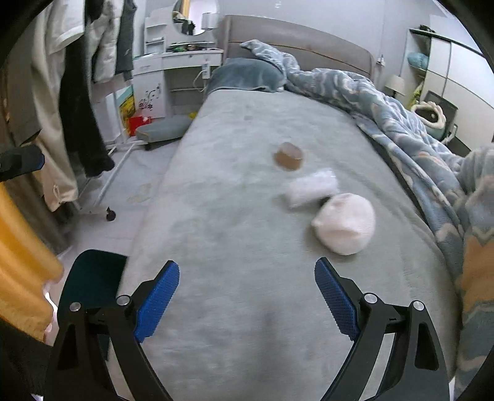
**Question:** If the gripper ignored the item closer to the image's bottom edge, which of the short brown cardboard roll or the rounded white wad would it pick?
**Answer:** the short brown cardboard roll

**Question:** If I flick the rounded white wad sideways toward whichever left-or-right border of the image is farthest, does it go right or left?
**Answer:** left

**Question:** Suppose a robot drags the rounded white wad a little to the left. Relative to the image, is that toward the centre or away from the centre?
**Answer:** toward the centre

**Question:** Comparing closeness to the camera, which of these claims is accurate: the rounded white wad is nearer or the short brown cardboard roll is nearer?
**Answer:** the rounded white wad is nearer

